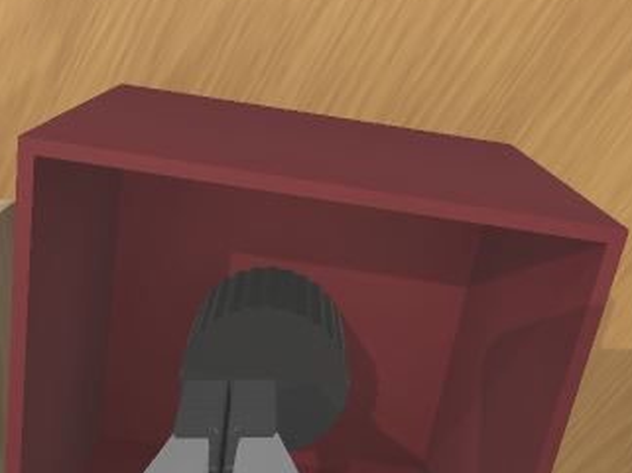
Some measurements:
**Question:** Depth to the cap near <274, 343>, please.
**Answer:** About 16.2 centimetres

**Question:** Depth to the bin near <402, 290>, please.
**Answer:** About 18.4 centimetres

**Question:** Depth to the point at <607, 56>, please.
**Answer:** About 16.6 centimetres

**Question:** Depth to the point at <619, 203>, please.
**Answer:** About 18.0 centimetres

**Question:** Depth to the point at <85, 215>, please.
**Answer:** About 14.3 centimetres

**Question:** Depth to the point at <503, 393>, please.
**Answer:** About 15.0 centimetres

